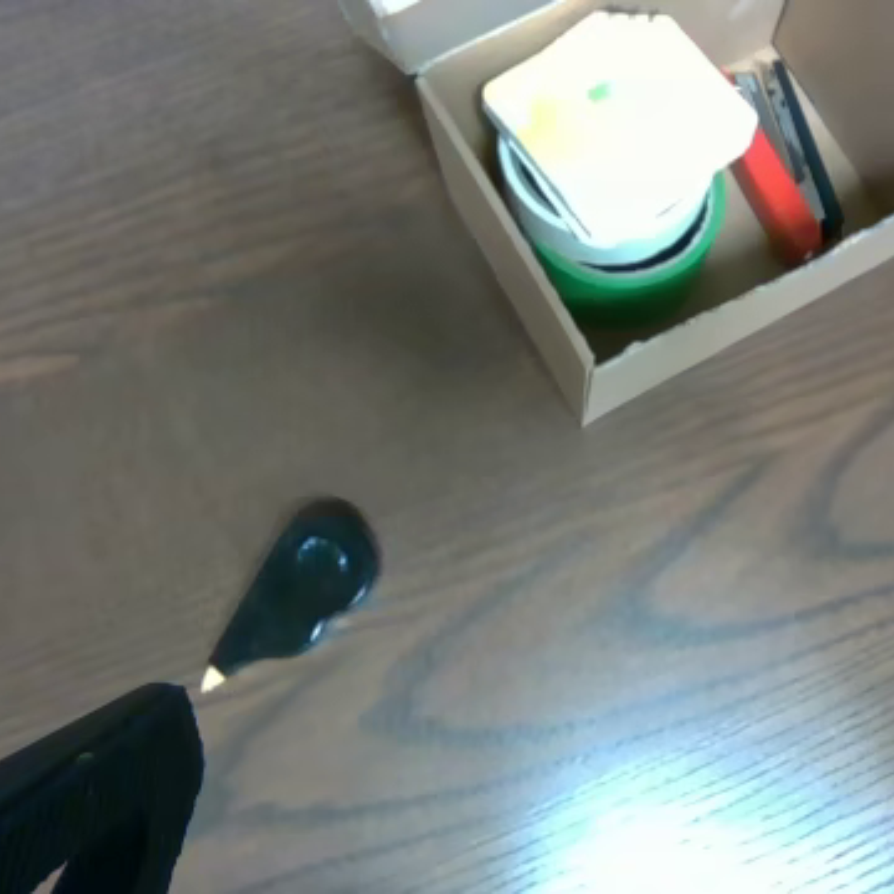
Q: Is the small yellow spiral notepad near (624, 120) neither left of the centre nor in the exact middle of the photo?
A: yes
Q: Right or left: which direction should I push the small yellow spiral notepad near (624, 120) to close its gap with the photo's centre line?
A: left
